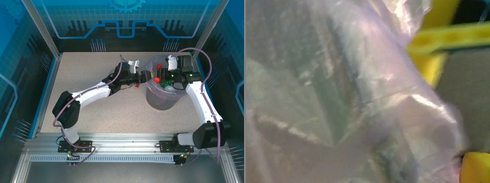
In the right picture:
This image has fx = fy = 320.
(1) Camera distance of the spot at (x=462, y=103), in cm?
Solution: 11.7 centimeters from the camera.
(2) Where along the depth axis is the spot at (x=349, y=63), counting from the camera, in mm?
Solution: I'd say 68 millimeters.
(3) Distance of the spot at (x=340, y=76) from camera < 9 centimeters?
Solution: yes
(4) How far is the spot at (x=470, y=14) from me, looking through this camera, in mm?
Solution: The depth is 176 millimeters.
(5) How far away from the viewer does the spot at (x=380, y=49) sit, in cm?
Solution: 7.1 centimeters or so.
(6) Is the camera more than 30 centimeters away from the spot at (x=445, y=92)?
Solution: no
